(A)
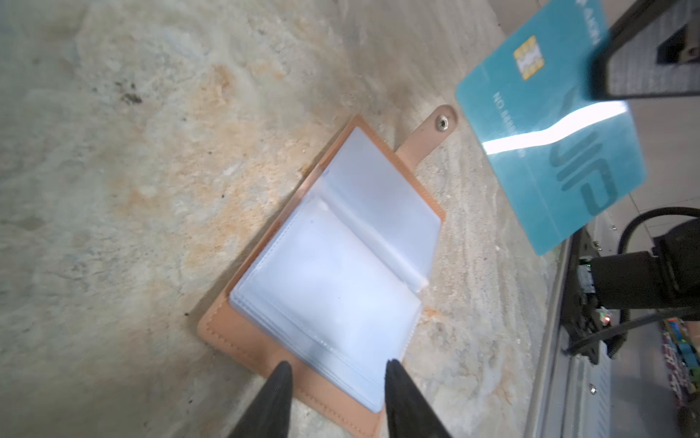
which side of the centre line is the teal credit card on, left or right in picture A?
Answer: Right.
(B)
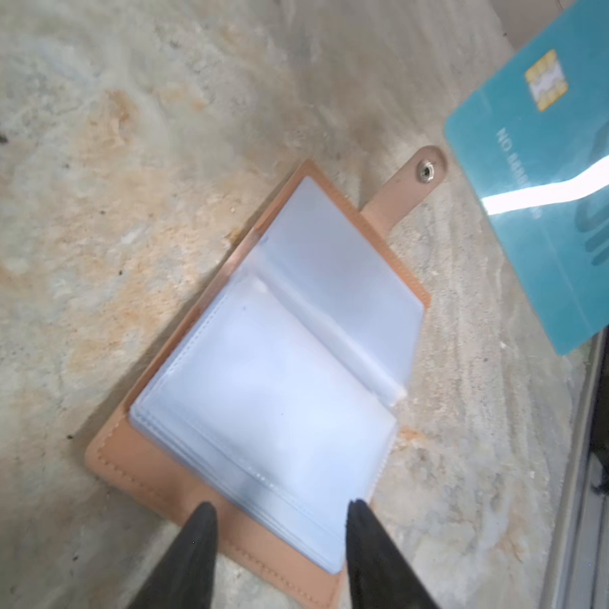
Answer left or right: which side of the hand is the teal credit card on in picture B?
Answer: Right.
